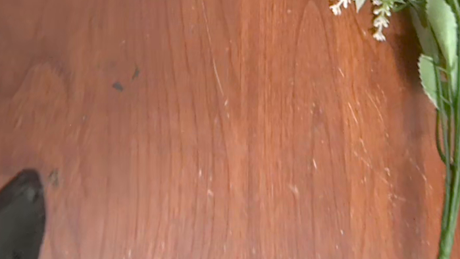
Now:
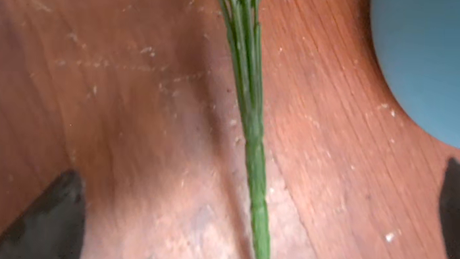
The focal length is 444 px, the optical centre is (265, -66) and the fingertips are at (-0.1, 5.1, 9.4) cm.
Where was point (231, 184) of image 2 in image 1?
out of view
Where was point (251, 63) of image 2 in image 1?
[456, 204]
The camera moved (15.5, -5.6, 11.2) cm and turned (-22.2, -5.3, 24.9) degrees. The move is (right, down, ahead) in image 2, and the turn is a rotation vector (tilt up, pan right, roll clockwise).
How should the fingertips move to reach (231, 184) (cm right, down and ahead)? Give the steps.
In image 1: out of view, so can't triangulate
Estimated depth ≈ 15.2 cm
Right of the camera ≈ -1.2 cm
Down from the camera ≈ 8.0 cm
From the fingertips = (right, down, depth) - fingertips = (-1.2, 8.0, 15.2) - (-0.1, 5.1, 9.4) = (-1.1, 2.9, 5.8) cm
Between the fingers? no
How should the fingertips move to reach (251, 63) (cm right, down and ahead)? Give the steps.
In image 1: (456, 204)
Lens distortion: small
Without the rotation = (456, 204) rotated by (22.2, 5.3, -24.9) degrees = (539, -85)
Disparity in x = 539 - 251 = 288 px
Pixels from centre = 539 - 265 = 274 px
Depth = (focal length * move right - pixels from centre * move ahead) / disparity = (444 * 15.5 - 274 * 11.2) / 288 = (6882 - 3068.8) / 288 = 3813.2 / 288 = 13.2 cm
Right of the camera ≈ -0.4 cm
Down from the camera ≈ 3.6 cm
From the fingertips = (right, down, depth) - fingertips = (-0.4, 3.6, 13.2) - (-0.1, 5.1, 9.4) = (-0.3, -1.5, 3.8) cm
Between the fingers? no
